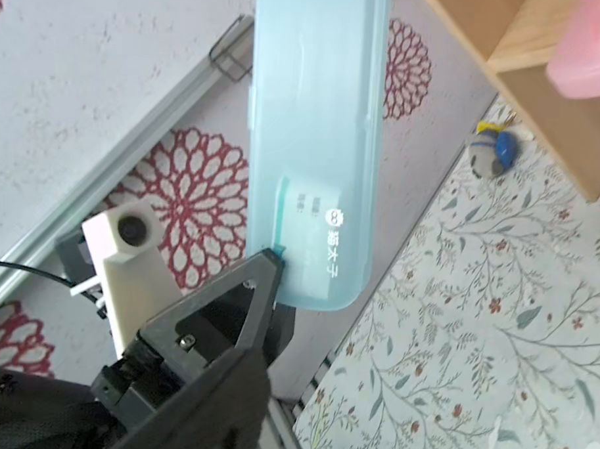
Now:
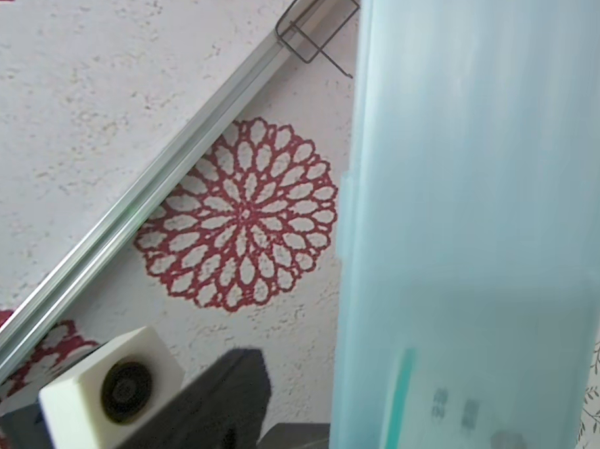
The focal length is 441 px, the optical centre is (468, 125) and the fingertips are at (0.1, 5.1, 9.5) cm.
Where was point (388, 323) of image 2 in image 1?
[273, 165]
